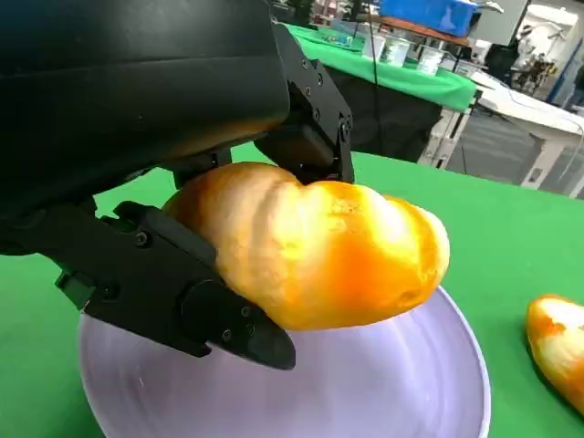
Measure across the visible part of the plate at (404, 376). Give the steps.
Physical size ≈ 18.1 cm
Edges: (80, 363), (484, 363)
Size in the image = 484 − 80 = 404 px
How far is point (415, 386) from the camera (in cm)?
18.4
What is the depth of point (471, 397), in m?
0.17
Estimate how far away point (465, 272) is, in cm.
29.5
